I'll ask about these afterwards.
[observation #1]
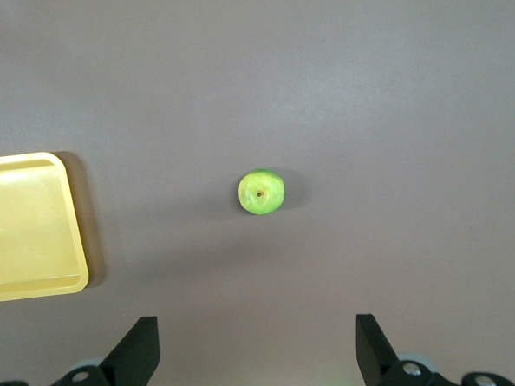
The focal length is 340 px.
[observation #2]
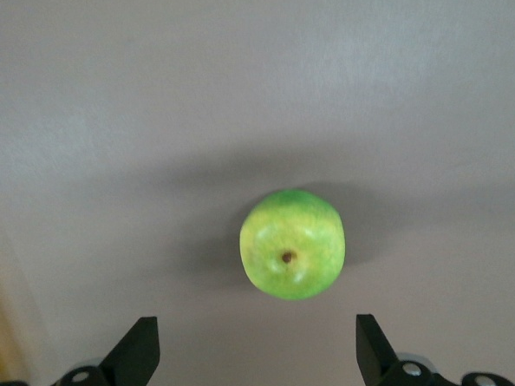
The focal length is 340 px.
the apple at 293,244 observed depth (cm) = 22.7
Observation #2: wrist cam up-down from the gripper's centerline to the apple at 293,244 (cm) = 2.2 up
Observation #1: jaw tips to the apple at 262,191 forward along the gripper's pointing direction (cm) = 39.3
